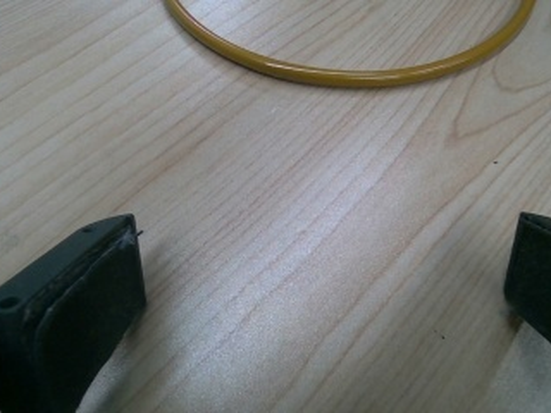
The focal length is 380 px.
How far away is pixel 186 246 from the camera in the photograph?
103mm

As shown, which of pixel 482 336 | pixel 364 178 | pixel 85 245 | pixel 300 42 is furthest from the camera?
pixel 300 42

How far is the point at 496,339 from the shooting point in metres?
0.089

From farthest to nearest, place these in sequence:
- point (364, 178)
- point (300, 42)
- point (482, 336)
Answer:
1. point (300, 42)
2. point (364, 178)
3. point (482, 336)

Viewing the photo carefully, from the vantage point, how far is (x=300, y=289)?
9.7 centimetres

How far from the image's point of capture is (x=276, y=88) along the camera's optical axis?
0.127m

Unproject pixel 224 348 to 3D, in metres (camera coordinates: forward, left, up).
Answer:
(0.091, 0.012, -0.035)

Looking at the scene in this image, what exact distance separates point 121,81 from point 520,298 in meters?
0.134

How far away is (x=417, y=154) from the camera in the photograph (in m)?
0.113

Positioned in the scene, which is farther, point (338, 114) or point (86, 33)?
point (86, 33)

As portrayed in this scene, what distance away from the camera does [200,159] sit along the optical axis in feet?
0.379

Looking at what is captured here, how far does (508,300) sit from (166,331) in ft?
0.280

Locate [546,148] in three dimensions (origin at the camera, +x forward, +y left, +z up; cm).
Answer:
(11.3, -8.4, 1.8)

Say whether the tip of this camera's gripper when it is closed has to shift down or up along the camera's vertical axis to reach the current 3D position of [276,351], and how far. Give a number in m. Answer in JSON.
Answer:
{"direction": "down", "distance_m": 0.028}

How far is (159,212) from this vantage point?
0.108 meters

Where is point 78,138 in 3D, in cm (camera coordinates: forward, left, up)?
(12.0, 6.3, 2.2)

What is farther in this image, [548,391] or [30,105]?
[30,105]

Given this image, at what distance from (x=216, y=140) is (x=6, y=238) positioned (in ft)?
0.215

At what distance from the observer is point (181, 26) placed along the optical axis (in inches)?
5.56

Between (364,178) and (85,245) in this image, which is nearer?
(85,245)

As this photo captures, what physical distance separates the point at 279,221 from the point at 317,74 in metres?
0.053

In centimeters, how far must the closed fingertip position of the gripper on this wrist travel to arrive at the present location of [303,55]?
6.4

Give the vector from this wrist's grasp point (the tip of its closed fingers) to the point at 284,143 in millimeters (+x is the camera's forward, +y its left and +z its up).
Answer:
(4, 9, 27)

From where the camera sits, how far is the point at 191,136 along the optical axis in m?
0.119

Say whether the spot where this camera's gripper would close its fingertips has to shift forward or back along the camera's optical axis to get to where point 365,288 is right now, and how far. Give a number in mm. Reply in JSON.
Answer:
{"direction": "back", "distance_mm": 17}

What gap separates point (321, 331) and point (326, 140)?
0.057 metres
